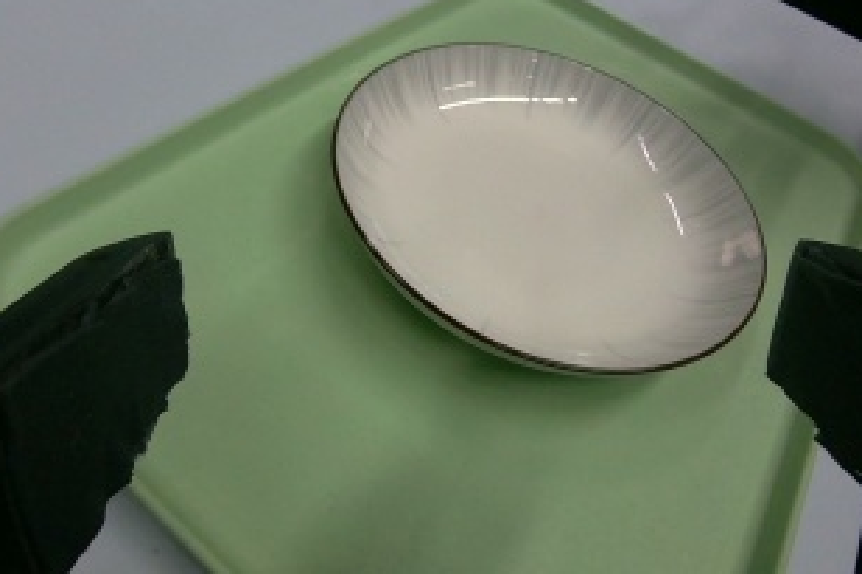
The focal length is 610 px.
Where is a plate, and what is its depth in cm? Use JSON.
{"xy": [541, 203], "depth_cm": 27.4}
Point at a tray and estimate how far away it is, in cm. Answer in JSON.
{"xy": [387, 460], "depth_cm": 19.2}
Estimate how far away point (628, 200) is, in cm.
28.6
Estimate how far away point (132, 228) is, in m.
0.226
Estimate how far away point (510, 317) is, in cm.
22.9
